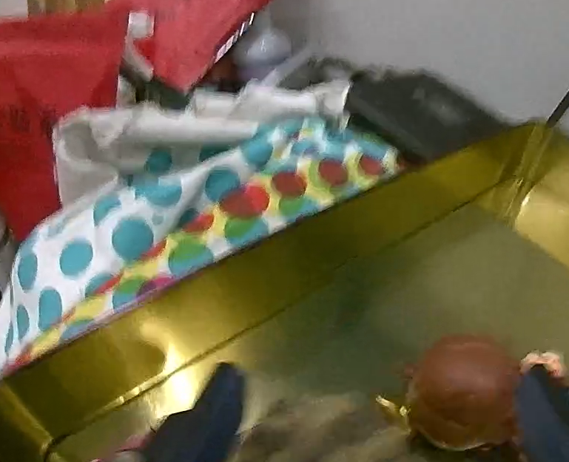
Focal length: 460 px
how far point (116, 327) from point (264, 330)
Answer in inches.

2.9

What distance is there between point (323, 310) and point (555, 193) in inches?

7.3

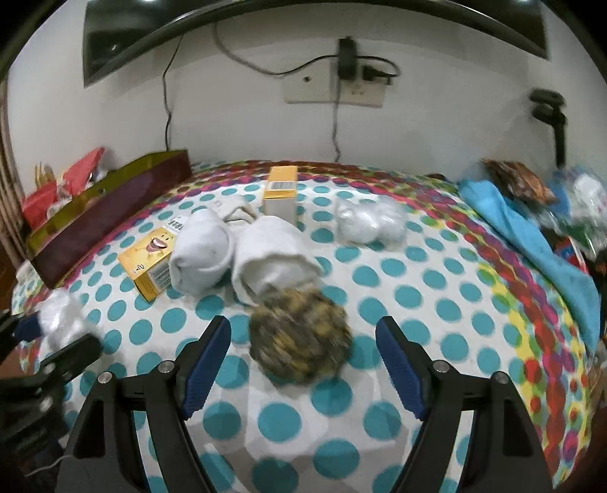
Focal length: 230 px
how far point (238, 325) from point (223, 278)
Answer in inches.

2.1

What distance is there between point (459, 169) and point (150, 134) in inches?

27.8

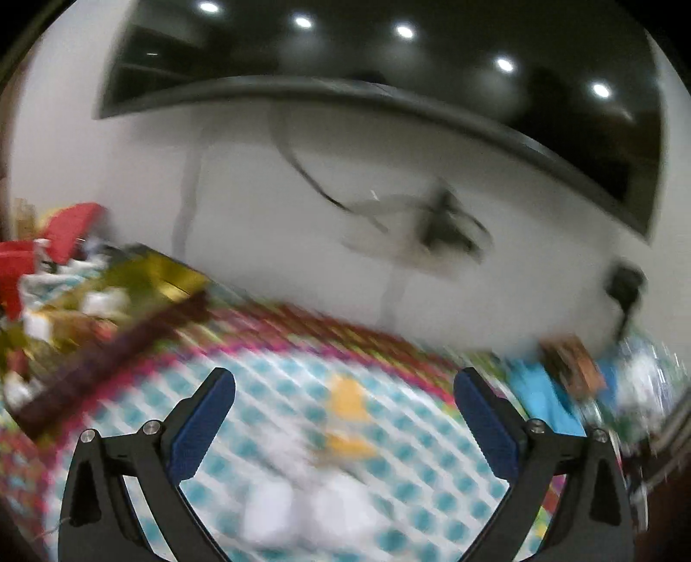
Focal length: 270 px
how far point (173, 119) from point (316, 182)
Answer in inches.

12.1

What distance is there between point (445, 351) and point (150, 228) in inches?

23.8

